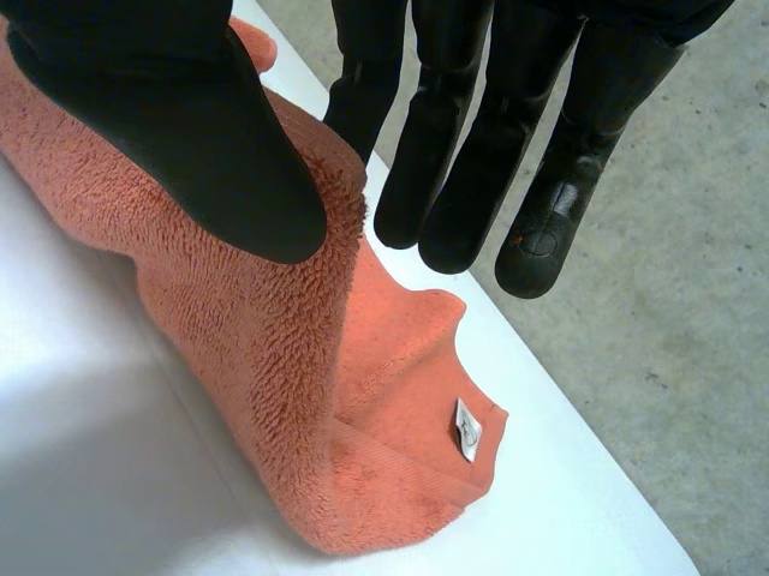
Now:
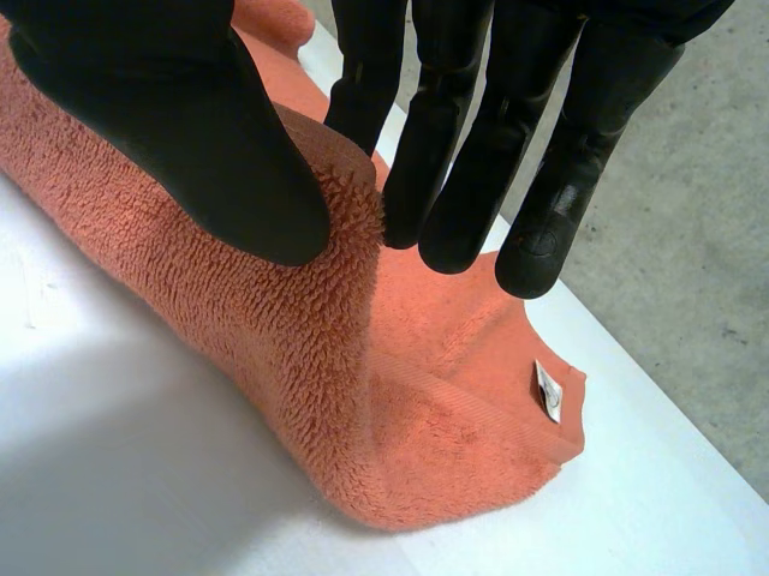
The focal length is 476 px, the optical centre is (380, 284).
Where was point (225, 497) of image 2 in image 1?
[117, 532]
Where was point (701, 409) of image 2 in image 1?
[623, 447]
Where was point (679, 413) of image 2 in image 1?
[603, 450]
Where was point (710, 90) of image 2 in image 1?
[646, 150]
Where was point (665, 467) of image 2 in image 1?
[579, 504]
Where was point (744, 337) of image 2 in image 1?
[664, 382]
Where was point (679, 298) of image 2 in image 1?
[609, 340]
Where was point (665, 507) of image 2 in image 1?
[573, 543]
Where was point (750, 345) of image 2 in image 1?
[669, 389]
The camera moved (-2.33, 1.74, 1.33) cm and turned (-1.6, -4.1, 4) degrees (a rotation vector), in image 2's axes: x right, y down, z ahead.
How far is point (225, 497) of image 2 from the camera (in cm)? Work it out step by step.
Match in image 1: (117, 532)
Lens distortion: small
Without the rotation = (117, 532) rotated by (1.6, 4.1, -4) degrees = (179, 523)
Disparity in x = 179 - 225 = -46 px
Pixels from centre = 179 - 380 = -201 px
Depth = (focal length × move right - pixels from centre × move ahead) / disparity = (476 × (-2.33) - (-201) × 1.33) / (-46) = (-1109.08 - (-267.33)) / (-46) = -841.75 / (-46) = 18.3 cm
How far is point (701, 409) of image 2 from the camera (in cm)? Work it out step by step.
Match in image 1: (623, 447)
Lens distortion: small
Without the rotation = (623, 447) rotated by (1.6, 4.1, -4) degrees = (676, 420)
Disparity in x = 676 - 701 = -25 px
Pixels from centre = 676 - 380 = 296 px
Depth = (focal length × move right - pixels from centre × move ahead) / disparity = (476 × (-2.33) - 296 × 1.33) / (-25) = (-1109.08 - 393.68) / (-25) = -1502.76 / (-25) = 60.1 cm
